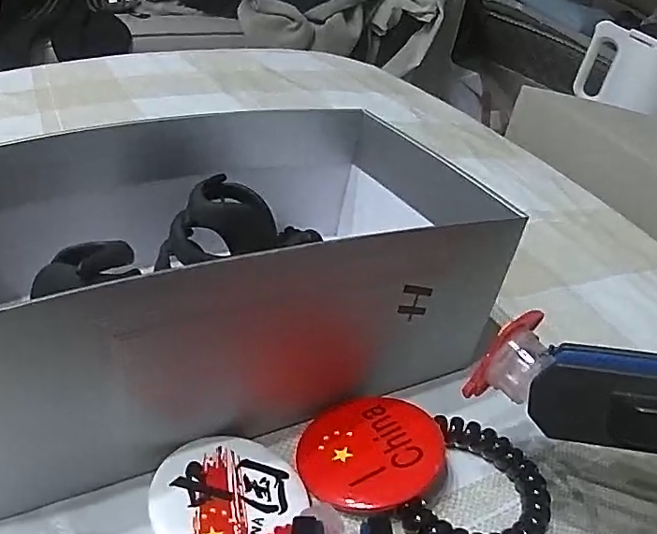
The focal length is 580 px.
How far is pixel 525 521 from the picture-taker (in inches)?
5.68

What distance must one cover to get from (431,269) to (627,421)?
0.07 metres

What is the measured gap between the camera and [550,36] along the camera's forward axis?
183.8cm

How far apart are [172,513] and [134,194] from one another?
0.12 metres

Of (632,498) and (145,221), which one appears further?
(145,221)

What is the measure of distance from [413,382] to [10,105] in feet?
1.25

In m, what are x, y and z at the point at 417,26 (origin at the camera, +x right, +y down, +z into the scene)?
(0.215, -0.613, 1.350)

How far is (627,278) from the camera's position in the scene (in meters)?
0.31

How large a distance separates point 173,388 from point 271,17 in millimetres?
1184

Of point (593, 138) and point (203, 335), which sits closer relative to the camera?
point (203, 335)

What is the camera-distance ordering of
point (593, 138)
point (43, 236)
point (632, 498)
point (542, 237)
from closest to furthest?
point (632, 498)
point (43, 236)
point (542, 237)
point (593, 138)

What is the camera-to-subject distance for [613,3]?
2.53 meters

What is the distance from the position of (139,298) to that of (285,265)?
35 mm

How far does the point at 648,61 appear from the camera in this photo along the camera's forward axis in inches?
31.98

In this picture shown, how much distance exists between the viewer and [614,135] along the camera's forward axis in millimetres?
415

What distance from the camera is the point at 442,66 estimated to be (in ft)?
4.96

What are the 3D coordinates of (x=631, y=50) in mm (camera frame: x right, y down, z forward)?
(495, -393, 832)

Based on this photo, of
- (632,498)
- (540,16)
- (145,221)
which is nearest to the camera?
(632,498)

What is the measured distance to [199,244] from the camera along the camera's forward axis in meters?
0.20

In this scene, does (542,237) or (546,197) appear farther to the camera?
(546,197)

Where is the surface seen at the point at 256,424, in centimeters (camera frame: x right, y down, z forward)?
(-2.1, 4.5, 16.0)

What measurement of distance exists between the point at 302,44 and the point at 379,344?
3.781ft

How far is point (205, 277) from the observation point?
123mm
